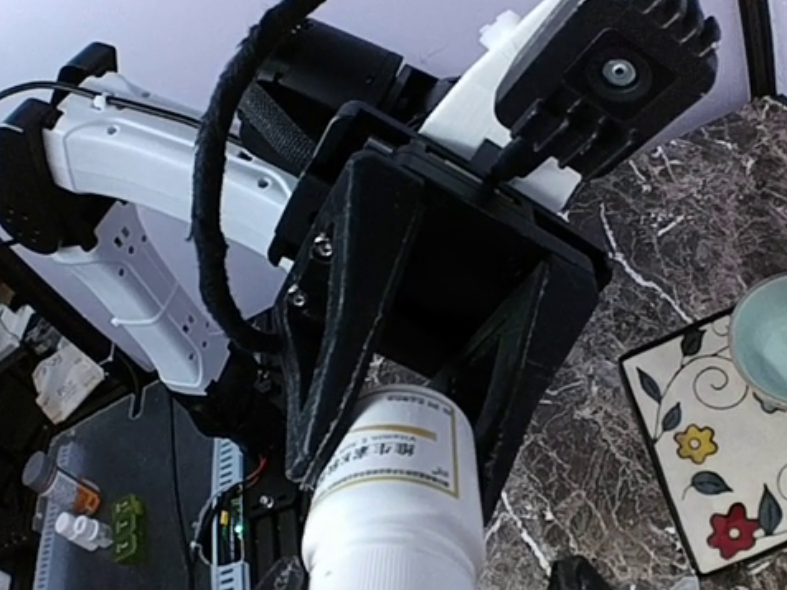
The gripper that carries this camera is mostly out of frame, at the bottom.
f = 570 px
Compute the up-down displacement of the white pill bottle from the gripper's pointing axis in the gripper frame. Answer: In the end effector frame, the vertical misalignment between the approach axis and the white pill bottle is 1.8 centimetres up.
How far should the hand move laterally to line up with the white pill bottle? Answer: For the fingers to line up with the white pill bottle, the hand should shift 0.6 centimetres to the left.
